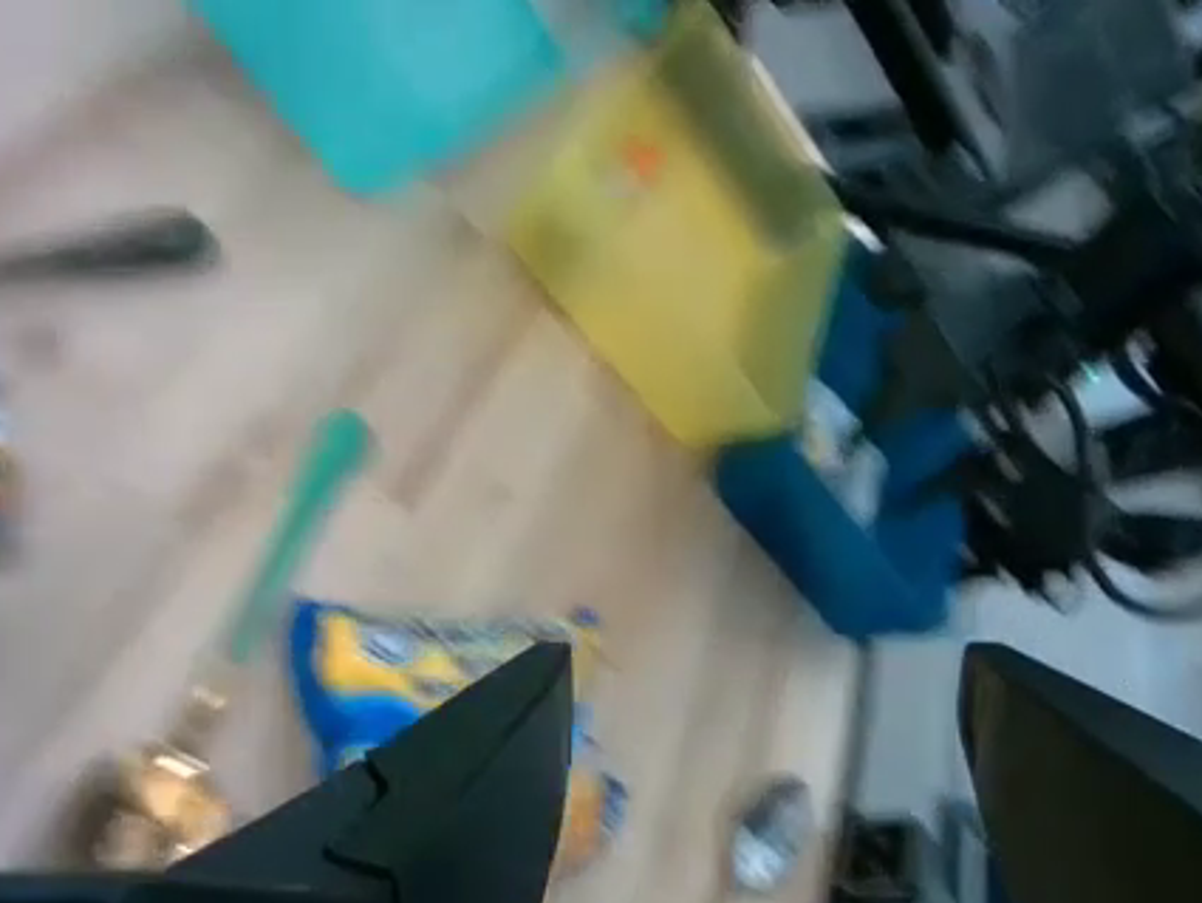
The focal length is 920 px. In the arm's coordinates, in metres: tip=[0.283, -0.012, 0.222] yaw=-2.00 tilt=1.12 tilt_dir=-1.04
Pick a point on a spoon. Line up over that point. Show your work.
Spoon: at (770, 836)
Going straight down, the gripper lands at: (56, 850)
Gap right in the image ≈ 0.308 m
Gap up in the image ≈ 0.038 m
Image right, in the arm's axes = (cos(yaw), sin(yaw)) = (cos(-2.00), sin(-2.00)) = (-0.416, -0.909)
Image up, in the arm's axes = (-sin(yaw), cos(yaw)) = (0.909, -0.416)
Move = gap right × image right + gap up × image up = 0.308 × (-0.416, -0.909) + 0.038 × (0.909, -0.416) = (-0.094, -0.296) m
Goal = tip + move = (0.283, -0.012) + (-0.094, -0.296) = (0.189, -0.308) m
Distance to move = √((-0.094)² + (-0.296)²) = 0.311 m
Lined up before moving (within 0.02 m)? 0.311 ≥ 0.02, so no
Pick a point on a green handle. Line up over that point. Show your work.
Green handle: at (340, 437)
Going straight down, the gripper lands at: (56, 850)
Gap right in the image ≈ 0.053 m
Gap up in the image ≈ 0.157 m
Image right, in the arm's axes = (cos(yaw), sin(yaw)) = (cos(-2.00), sin(-2.00)) = (-0.416, -0.909)
Image up, in the arm's axes = (-sin(yaw), cos(yaw)) = (0.909, -0.416)
Move = gap right × image right + gap up × image up = 0.053 × (-0.416, -0.909) + 0.157 × (0.909, -0.416) = (0.121, -0.113) m
Goal = tip + move = (0.283, -0.012) + (0.121, -0.113) = (0.404, -0.125) m
Distance to move = √(0.121² + (-0.113)²) = 0.166 m
Lined up before moving (within 0.02 m)? 0.166 ≥ 0.02, so no
